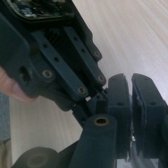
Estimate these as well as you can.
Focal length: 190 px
In the depth comparison of pixel (147, 56) and pixel (108, 4), the closer one is pixel (147, 56).
The 3D distance between pixel (66, 19) and pixel (167, 33) comes to 0.13 metres.
Measured point to point, pixel (162, 47) and pixel (147, 56) are 0.02 metres apart.
